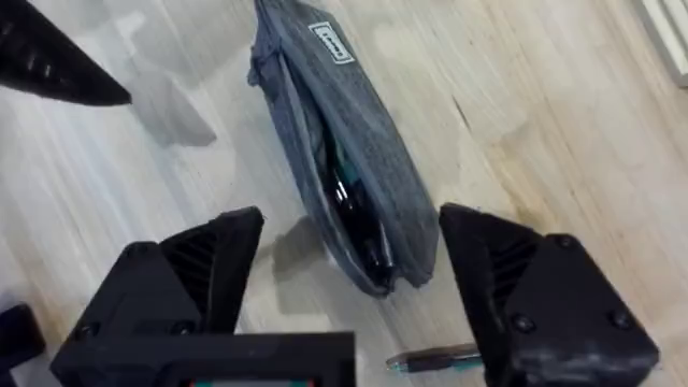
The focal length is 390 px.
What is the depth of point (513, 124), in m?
0.322
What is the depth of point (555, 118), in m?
0.320
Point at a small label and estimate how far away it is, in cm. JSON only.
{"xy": [320, 28], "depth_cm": 28.2}
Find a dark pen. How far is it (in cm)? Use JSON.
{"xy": [459, 356], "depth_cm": 31.4}
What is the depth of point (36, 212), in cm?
34.7
